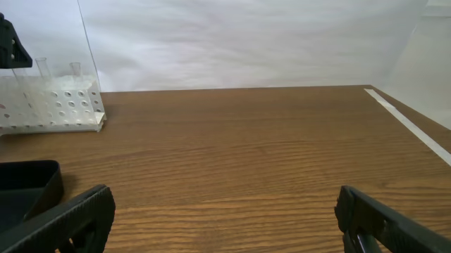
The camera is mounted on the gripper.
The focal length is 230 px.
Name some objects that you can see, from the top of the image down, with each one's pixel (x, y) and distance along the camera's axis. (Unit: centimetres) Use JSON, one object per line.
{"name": "white test tube rack", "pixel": [45, 102], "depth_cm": 40.6}
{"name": "black plastic bin", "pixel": [29, 189], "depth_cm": 31.2}

